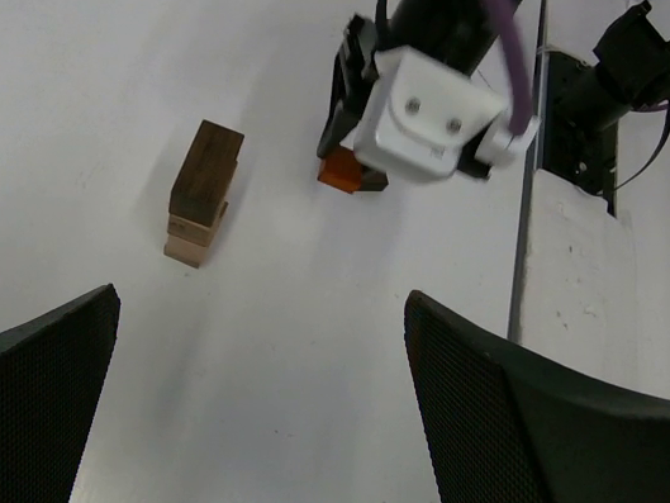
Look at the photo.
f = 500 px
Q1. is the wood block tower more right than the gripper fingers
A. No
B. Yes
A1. A

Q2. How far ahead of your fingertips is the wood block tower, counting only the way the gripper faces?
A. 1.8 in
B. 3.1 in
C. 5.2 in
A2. C

